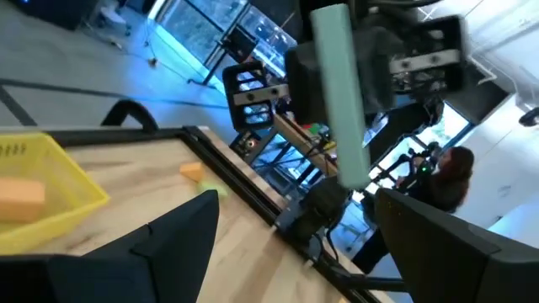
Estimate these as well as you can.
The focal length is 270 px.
If the camera's view of one object were obstructed by the other after lining them up, which would be getting obstructed, the long light blue bar or the orange block at (21,190)?
the orange block
Listing the long light blue bar and the orange block at (21,190) by position from left to right, someone accidentally reversed the order. Which ended up first, the long light blue bar or the orange block at (21,190)?
the long light blue bar
If the image were spun a whole turn in its own plane, would the long light blue bar lie to the left or right of the orange block at (21,190)?
right
